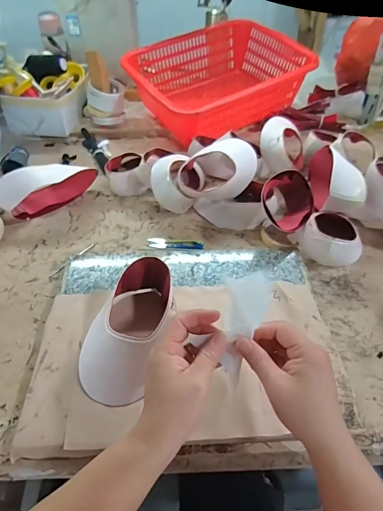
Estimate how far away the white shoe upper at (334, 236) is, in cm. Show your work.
Edges: (298, 240), (361, 240)
Actual size ≈ 11.0 cm
Size in pixels = 361 - 298 = 63 px
Focal length ≈ 340 px
Distance = focal length · actual size / size in pixels = 340 · 11.0 / 63 = 59.4 cm
